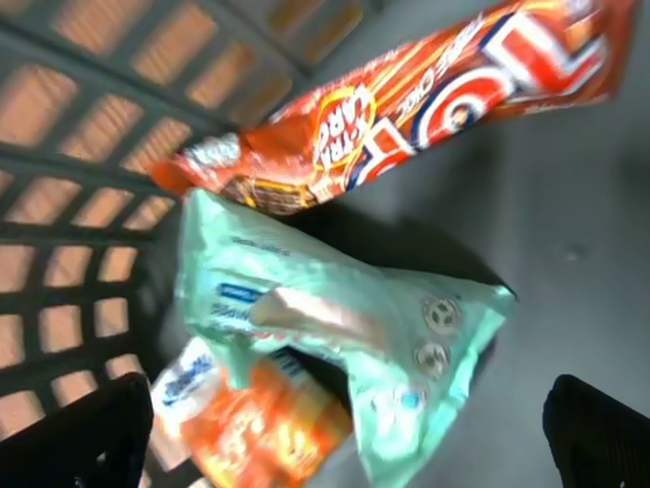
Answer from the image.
Question: Reading the scene left to right like a line of text, which comes first, the snack packet at <526, 60> or the green wipes pack?
Answer: the green wipes pack

Question: Cropping in from just one edge, from which edge, top or bottom, would the snack packet at <526, 60> survive longer than the green wipes pack?
Answer: bottom

Question: Using only one horizontal arrow key, which one, right or left, walks a crosshair from the snack packet at <526, 60> onto the green wipes pack?
Answer: left

